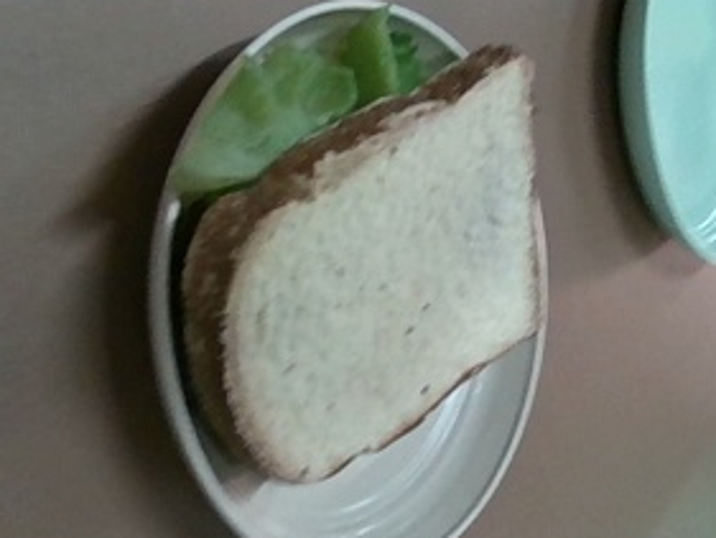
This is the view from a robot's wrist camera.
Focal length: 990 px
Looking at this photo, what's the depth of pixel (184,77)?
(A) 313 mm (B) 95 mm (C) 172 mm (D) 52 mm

(A) 313 mm

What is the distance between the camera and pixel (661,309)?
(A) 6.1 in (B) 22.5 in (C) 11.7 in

(B) 22.5 in

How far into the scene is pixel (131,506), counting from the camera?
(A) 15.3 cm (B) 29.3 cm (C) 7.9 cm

(B) 29.3 cm

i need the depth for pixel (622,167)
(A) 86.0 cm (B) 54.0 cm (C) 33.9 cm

(B) 54.0 cm

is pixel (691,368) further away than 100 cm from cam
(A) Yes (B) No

(B) No

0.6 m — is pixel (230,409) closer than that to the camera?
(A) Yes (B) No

(A) Yes

